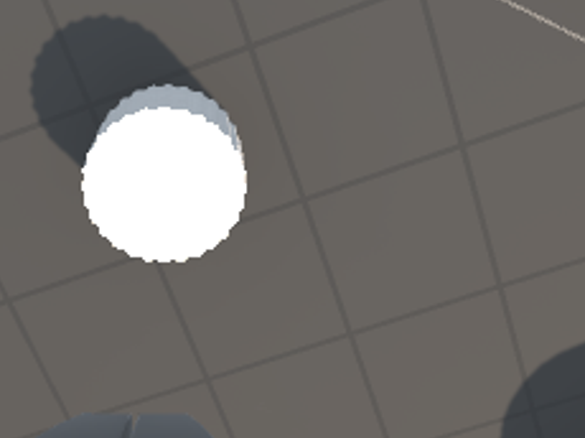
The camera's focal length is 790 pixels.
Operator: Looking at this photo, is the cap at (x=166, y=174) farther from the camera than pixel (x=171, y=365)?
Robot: No.
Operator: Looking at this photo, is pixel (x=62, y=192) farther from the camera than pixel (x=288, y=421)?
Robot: No.
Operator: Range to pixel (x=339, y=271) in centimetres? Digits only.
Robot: 20.1
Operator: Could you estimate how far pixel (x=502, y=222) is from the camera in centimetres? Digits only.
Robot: 20.1
